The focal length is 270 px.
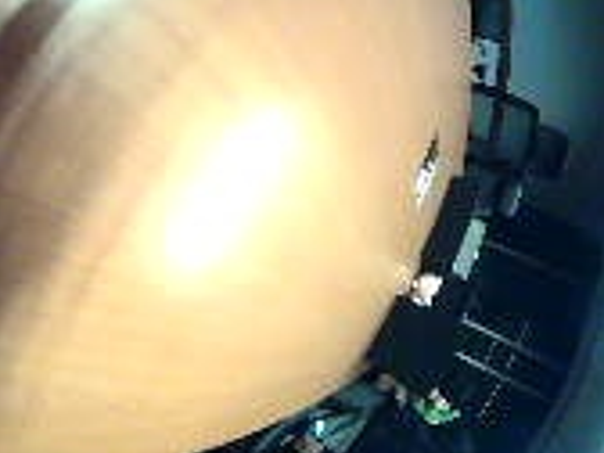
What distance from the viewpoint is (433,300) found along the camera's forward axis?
143.1cm

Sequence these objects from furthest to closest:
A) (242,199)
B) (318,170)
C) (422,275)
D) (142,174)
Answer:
1. (422,275)
2. (318,170)
3. (242,199)
4. (142,174)

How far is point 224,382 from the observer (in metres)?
0.284

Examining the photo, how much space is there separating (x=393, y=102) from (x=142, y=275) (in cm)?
39.2

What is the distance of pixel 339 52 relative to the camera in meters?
0.235

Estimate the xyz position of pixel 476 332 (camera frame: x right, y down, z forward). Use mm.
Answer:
(2711, 1598, 3634)

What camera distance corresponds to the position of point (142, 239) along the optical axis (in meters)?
0.145

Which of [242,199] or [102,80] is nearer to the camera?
[102,80]

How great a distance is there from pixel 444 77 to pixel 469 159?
49.59 inches

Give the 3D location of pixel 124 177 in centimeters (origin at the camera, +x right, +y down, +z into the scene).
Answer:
(-9.5, -2.6, 12.4)

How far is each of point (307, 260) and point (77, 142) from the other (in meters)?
0.267

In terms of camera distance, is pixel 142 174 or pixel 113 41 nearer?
pixel 113 41

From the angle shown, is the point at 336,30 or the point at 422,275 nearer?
the point at 336,30

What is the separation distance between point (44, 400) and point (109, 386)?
0.174 ft

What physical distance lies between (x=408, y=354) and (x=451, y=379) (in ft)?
12.725

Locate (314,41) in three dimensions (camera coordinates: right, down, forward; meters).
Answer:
(0.016, -0.157, 0.203)

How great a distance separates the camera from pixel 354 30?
0.793 ft

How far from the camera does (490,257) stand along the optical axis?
12.674ft

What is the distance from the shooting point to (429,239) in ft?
3.713

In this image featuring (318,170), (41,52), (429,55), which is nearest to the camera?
(41,52)

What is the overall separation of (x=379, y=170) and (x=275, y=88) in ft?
0.860

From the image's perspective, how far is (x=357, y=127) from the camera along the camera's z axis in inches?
12.19

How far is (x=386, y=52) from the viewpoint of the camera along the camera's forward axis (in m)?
0.310
